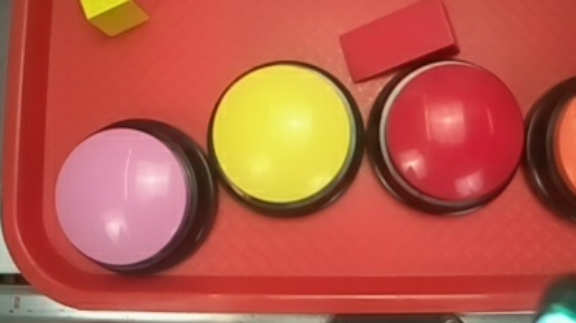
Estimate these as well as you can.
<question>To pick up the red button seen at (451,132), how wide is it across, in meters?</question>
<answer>0.079 meters</answer>
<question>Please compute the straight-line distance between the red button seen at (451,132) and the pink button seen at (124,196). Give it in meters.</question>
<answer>0.167 meters</answer>
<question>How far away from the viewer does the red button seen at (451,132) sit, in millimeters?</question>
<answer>260 millimeters</answer>
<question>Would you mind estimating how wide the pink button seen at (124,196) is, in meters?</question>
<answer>0.069 meters</answer>
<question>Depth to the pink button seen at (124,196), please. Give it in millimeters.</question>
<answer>254 millimeters</answer>
